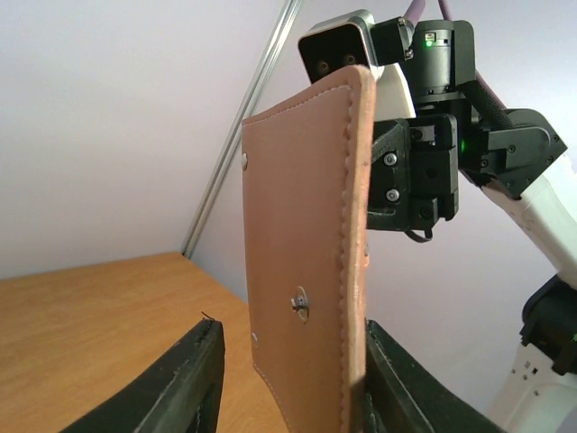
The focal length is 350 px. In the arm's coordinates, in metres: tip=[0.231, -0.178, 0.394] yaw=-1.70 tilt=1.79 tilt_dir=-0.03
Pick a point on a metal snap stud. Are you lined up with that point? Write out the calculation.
Metal snap stud: pixel (299, 302)
Going straight down, the gripper lands at: (288, 338)
Offset right in the image ≈ -0.001 m
Offset up in the image ≈ 0.003 m
Image right, in the arm's axes = (cos(yaw), sin(yaw)) = (cos(-1.70), sin(-1.70)) = (-0.129, -0.992)
Image up, in the arm's axes = (-sin(yaw), cos(yaw)) = (0.992, -0.129)
Move = offset right * image right + offset up * image up = -0.001 * (-0.129, -0.992) + 0.003 * (0.992, -0.129) = (0.003, 0.001) m
New position = tip + move = (0.231, -0.178) + (0.003, 0.001) = (0.234, -0.177) m
Length of the move = sqrt(0.003^2 + 0.001^2) = 0.003 m
Lined up (within 0.02 m)? 0.003 < 0.02, so yes
